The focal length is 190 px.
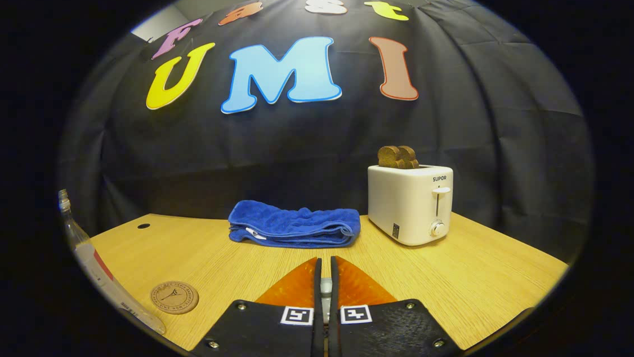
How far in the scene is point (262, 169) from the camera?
1.578ft

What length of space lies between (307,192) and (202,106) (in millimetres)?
448

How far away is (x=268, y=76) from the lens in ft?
1.447

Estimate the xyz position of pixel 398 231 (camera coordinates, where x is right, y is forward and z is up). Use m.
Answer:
(0.158, 0.311, -0.117)

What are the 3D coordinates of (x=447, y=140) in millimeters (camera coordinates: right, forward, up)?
(450, 494, 151)

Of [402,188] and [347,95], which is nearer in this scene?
[402,188]

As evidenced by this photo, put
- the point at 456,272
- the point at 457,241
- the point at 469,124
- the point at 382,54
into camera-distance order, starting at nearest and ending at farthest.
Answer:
the point at 456,272
the point at 457,241
the point at 469,124
the point at 382,54

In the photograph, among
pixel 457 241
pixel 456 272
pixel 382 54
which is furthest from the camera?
pixel 382 54

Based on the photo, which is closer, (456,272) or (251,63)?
(456,272)

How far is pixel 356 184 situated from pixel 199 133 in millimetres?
506

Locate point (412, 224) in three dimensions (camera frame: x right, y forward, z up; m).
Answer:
(0.172, 0.283, -0.094)

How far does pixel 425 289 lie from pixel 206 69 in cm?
83.7

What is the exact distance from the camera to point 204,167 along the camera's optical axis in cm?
46.4

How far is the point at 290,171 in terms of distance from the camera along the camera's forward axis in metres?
0.490

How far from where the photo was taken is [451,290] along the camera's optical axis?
5.62 inches

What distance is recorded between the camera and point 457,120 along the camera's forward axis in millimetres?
455

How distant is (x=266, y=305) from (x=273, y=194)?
1.460 feet

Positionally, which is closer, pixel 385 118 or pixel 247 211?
pixel 247 211

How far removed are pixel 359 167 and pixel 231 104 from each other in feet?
1.415

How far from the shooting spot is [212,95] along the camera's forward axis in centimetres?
43.3

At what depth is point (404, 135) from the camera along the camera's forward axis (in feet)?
1.656

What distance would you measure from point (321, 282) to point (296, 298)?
0.024m

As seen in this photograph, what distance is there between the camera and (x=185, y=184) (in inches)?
18.43
